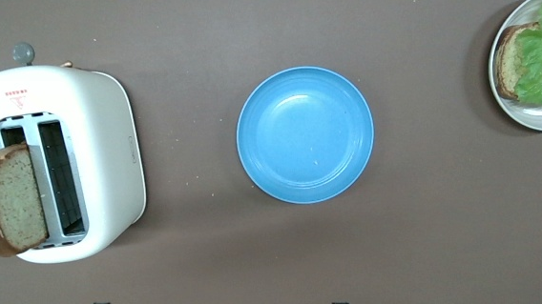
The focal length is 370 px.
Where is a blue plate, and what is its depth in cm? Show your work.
Pixel: (305, 132)
Edges: (237, 135), (374, 135)
Size in pixels = 374 − 237 = 137 px
Real size ≈ 20.1 cm
Distance = focal length × real size ÷ size in pixels = 370 × 20.1 ÷ 137 = 54.3 cm
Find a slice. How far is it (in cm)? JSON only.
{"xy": [10, 200], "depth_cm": 36.0}
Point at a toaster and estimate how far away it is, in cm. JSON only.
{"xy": [62, 162], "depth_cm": 41.8}
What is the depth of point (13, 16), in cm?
52.8
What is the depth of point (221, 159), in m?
0.564
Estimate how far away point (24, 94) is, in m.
0.387
